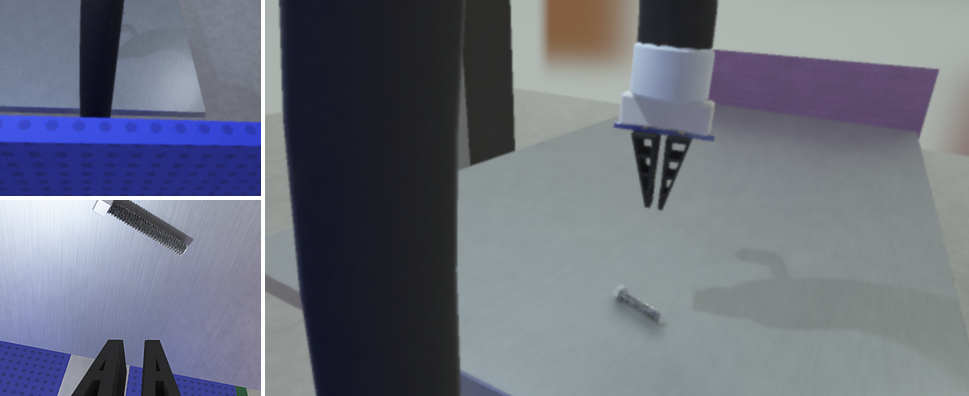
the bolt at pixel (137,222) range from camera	194 millimetres
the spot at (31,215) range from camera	213 millimetres
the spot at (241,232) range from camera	201 millimetres
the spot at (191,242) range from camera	211 millimetres
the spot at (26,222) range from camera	217 millimetres
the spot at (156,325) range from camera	270 millimetres
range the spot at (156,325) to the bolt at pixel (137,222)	108 millimetres
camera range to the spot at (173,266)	226 millimetres
